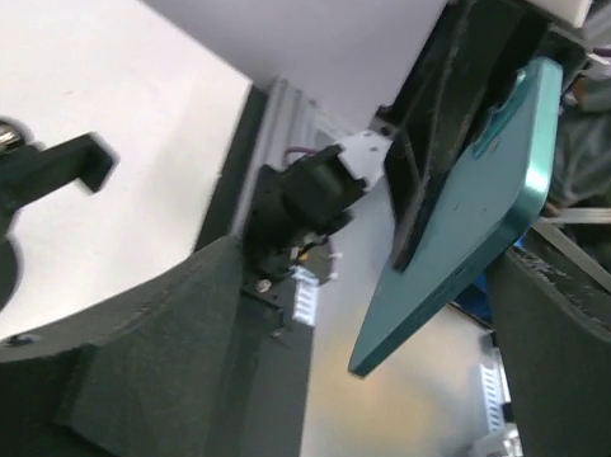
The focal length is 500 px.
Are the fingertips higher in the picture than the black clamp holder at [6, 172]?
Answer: no
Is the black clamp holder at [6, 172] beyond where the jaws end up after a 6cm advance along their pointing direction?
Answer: yes
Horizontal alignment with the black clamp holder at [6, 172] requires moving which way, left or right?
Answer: left
